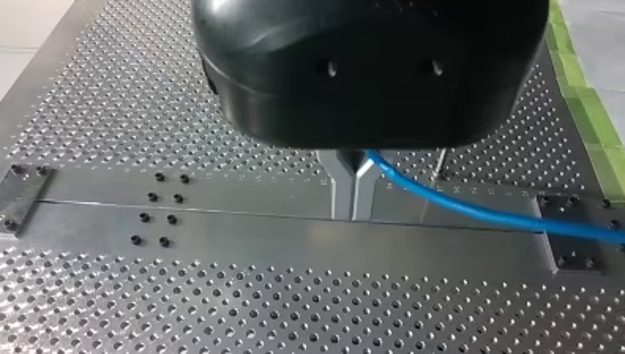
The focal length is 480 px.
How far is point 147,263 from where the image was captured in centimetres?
50.2

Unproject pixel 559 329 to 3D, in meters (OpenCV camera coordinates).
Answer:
(0.238, 0.147, 0.459)

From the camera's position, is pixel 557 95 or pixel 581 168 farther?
pixel 557 95

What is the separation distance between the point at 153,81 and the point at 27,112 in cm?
16.9

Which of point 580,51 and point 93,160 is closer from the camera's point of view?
point 93,160

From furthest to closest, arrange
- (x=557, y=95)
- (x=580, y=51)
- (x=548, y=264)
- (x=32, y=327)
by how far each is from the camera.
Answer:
(x=580, y=51) > (x=557, y=95) > (x=548, y=264) > (x=32, y=327)

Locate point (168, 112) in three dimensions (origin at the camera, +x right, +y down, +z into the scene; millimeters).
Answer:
(-197, -87, 658)

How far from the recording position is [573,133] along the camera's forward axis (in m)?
0.640

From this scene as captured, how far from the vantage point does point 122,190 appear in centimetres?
56.7

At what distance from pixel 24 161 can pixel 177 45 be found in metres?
0.289

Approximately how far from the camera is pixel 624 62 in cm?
75.4

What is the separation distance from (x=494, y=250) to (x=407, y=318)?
5.14 inches

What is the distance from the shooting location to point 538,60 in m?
0.744

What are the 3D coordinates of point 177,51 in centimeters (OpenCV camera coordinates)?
(-20.9, -19.4, 75.0)

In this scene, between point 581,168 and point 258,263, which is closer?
point 258,263

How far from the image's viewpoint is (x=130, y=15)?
81.4cm

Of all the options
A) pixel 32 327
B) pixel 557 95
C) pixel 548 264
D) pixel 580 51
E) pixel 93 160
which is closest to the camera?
pixel 32 327

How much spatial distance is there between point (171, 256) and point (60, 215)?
143 mm

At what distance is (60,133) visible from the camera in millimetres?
628

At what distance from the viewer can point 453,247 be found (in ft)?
1.705

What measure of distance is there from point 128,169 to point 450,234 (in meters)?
0.389

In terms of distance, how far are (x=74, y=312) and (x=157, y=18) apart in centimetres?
52.3

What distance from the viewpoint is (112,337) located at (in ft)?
1.475
